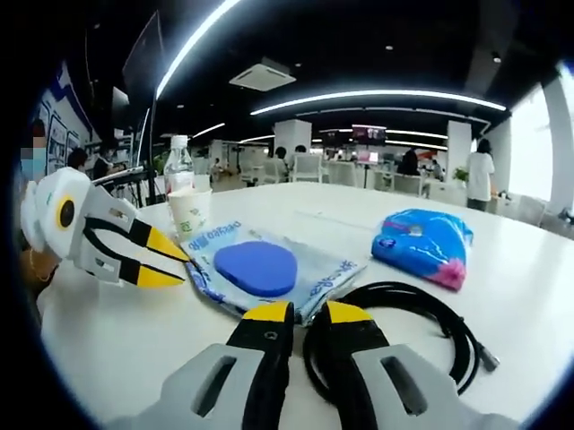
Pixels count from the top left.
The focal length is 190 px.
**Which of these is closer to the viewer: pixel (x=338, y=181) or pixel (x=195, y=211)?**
pixel (x=195, y=211)

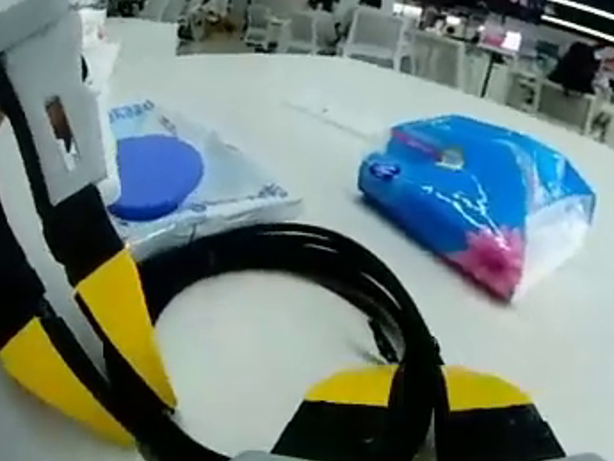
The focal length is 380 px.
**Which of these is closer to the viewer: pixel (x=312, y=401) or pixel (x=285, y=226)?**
pixel (x=312, y=401)

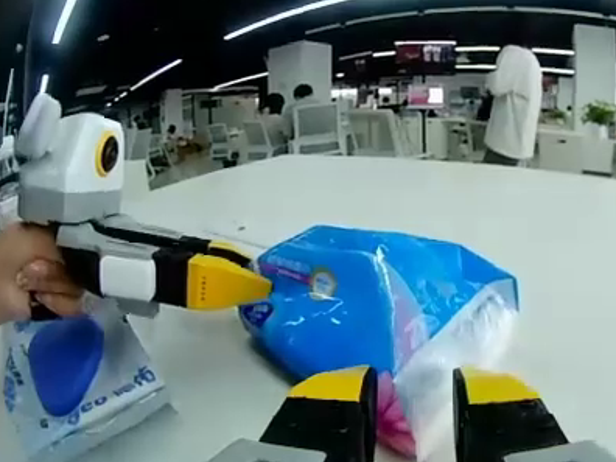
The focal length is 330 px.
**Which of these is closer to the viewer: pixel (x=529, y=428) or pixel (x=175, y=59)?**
pixel (x=529, y=428)

